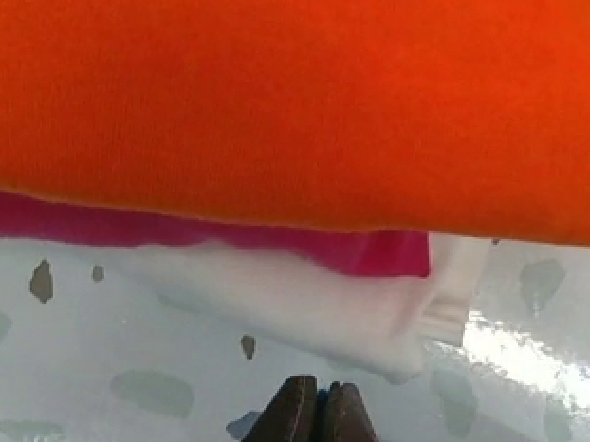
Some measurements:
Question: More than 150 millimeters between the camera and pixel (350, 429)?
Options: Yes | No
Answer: No

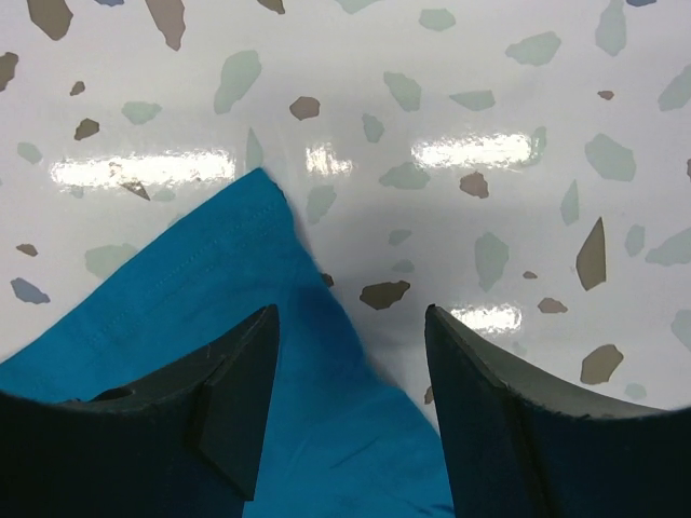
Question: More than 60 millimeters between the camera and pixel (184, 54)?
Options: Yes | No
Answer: Yes

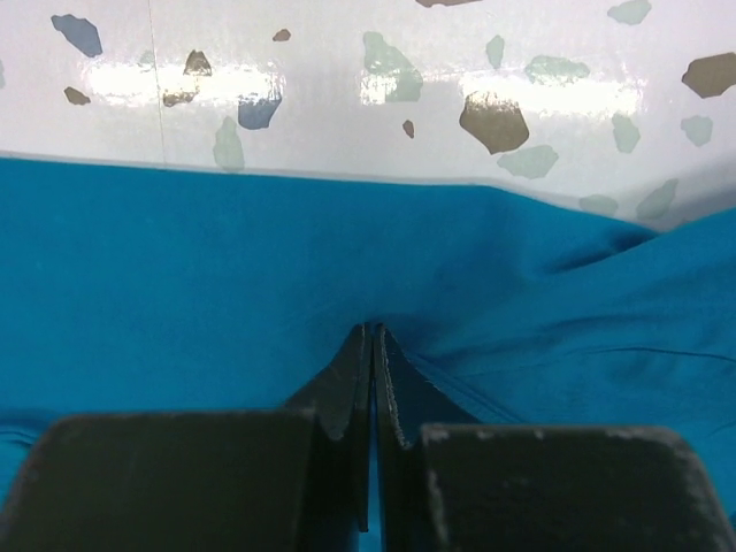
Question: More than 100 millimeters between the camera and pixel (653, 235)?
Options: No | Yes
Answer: Yes

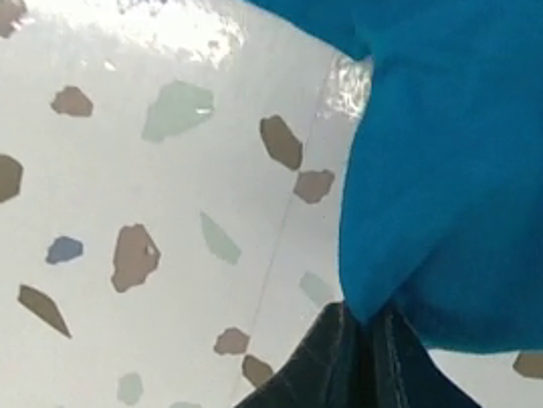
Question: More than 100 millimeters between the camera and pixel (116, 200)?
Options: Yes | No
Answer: Yes

